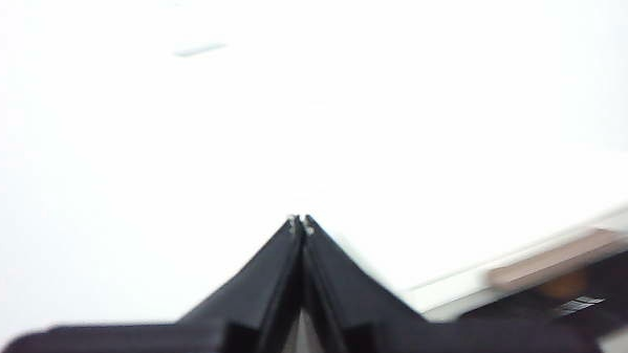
The Euclidean distance from the gripper fingertips to the oven near (555, 265) is 15.8 inches.
